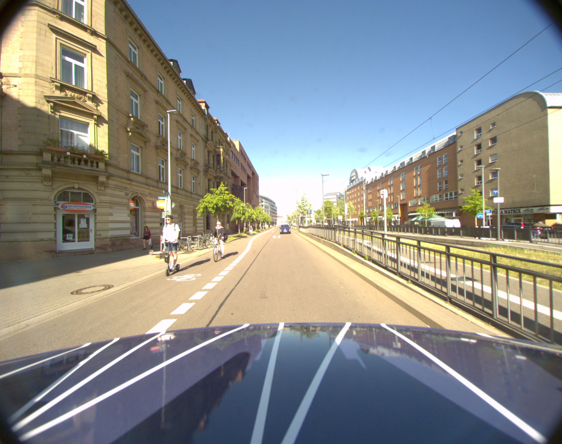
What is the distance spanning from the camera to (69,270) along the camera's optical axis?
809 cm

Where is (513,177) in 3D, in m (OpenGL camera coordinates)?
(33.80, 6.83, -28.83)

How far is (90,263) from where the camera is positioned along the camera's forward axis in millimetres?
9420

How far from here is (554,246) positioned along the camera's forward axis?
11.4 meters

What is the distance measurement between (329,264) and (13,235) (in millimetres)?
14992

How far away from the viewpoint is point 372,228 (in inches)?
1223

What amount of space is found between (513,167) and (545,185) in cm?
475

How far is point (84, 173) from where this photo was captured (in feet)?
33.6

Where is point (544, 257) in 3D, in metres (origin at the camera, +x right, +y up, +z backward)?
(11.16, -1.41, -8.41)

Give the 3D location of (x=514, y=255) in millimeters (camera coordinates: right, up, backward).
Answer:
(11137, -1480, -9458)

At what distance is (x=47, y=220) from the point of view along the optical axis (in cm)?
993

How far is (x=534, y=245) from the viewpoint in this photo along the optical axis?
10.7 m

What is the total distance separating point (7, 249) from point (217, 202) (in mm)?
13352

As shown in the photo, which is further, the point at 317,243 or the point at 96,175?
the point at 317,243

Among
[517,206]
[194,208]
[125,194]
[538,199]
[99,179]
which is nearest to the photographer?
[99,179]

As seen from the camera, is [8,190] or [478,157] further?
[478,157]

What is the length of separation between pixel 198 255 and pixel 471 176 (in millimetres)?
46594

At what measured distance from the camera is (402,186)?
57.4m

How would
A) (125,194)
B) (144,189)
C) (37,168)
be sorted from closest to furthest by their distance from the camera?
(37,168)
(125,194)
(144,189)

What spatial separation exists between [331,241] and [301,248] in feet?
8.38

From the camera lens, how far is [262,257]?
10.5m

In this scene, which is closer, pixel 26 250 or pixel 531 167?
pixel 26 250

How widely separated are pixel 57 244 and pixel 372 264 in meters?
15.2
